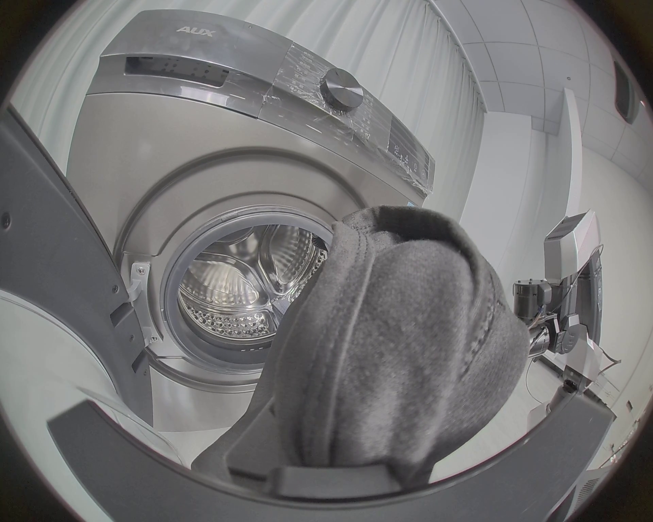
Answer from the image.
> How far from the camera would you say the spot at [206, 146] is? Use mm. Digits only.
139
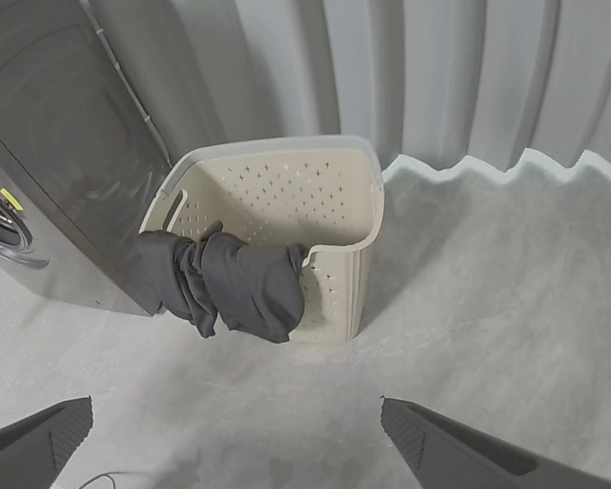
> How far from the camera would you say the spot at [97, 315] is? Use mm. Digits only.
789
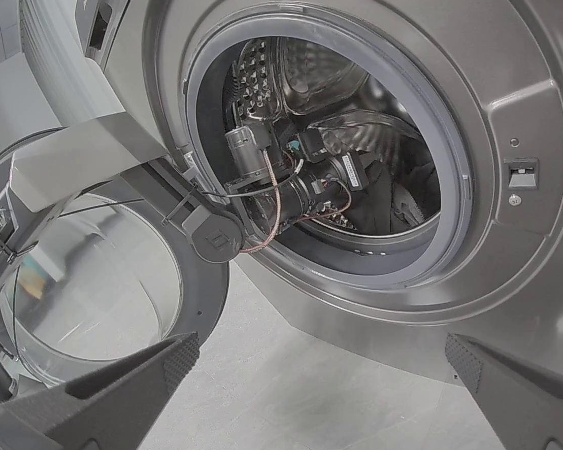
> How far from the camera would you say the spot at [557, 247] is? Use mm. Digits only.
125
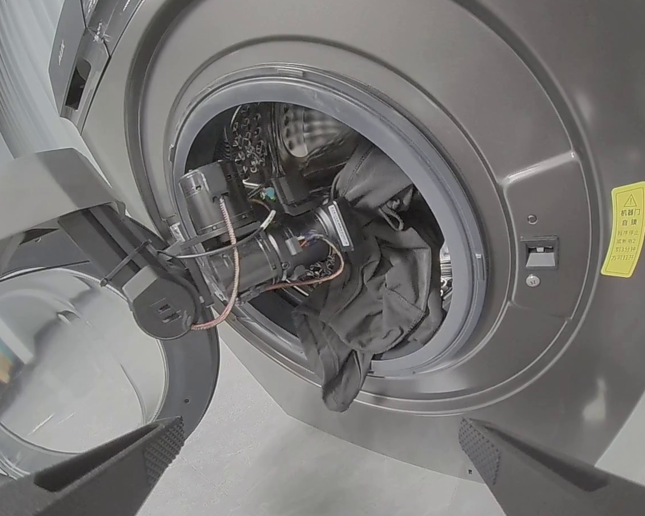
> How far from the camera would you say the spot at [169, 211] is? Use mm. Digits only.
350
